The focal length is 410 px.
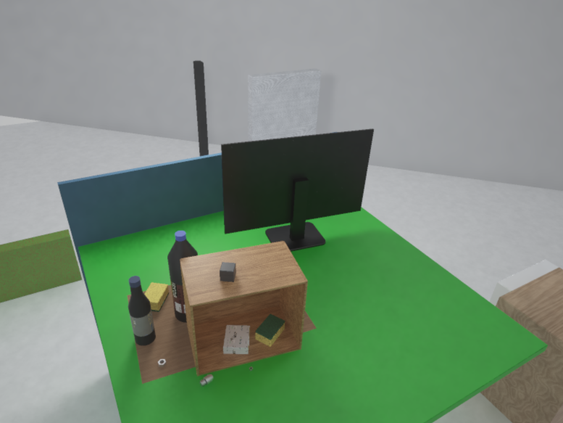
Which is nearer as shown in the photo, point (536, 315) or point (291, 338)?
point (291, 338)

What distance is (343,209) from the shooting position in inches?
68.13

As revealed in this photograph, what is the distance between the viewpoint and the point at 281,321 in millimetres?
1273

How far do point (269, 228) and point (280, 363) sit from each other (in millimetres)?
670

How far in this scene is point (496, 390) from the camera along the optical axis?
1.921 m

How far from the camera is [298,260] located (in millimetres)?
1597

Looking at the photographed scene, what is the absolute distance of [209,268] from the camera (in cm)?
112.3

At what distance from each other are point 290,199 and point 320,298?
40.4 centimetres

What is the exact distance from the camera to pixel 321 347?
124.7 cm

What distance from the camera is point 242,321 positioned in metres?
1.314

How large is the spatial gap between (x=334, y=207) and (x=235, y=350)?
0.746 m

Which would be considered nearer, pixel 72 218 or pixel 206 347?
pixel 206 347

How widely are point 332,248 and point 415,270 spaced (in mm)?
328

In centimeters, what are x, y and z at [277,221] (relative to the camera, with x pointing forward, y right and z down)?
(164.0, -1.7, 4.0)

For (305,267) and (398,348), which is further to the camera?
(305,267)

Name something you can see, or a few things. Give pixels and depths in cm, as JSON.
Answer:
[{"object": "monitor", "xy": [293, 183], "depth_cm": 156.1}, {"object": "box", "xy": [236, 339], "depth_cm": 121.5}, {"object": "sponge", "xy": [269, 330], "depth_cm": 123.9}]

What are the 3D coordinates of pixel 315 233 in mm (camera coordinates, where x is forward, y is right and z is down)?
(1733, 143, 94)

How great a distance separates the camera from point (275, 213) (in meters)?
1.618
